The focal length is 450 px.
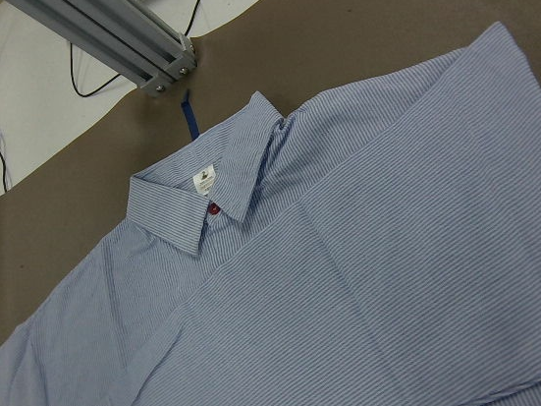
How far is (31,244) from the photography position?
549 mm

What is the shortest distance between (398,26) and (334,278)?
0.214 m

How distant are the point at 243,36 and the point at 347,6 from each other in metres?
0.109

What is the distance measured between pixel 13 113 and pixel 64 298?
20.40 inches

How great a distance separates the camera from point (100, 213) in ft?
1.645

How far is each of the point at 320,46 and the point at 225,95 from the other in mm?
105

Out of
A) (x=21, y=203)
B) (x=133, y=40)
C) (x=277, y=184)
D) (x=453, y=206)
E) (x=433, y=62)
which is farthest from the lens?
(x=21, y=203)

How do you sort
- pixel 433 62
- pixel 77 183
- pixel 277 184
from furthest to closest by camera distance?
pixel 77 183 > pixel 277 184 > pixel 433 62

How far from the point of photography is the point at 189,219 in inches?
16.81

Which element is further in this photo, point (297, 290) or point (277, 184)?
point (277, 184)

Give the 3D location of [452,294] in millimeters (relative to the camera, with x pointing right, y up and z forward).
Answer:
(119, -60, 295)

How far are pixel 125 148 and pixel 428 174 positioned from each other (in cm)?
33.3

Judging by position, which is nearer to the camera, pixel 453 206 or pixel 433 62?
pixel 453 206

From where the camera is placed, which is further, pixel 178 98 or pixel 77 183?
pixel 77 183

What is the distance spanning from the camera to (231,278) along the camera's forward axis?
0.386 metres

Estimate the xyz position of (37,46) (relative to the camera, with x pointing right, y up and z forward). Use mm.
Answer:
(-440, 296, 872)

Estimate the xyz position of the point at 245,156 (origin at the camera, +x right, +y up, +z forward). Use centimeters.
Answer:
(-2.1, 4.0, 39.9)

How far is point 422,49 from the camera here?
0.358 m

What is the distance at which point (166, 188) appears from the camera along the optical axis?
44.7 centimetres

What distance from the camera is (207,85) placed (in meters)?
0.466

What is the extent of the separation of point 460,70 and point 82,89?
0.633m

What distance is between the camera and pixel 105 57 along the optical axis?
1.419ft

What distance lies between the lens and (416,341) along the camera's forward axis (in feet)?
0.969
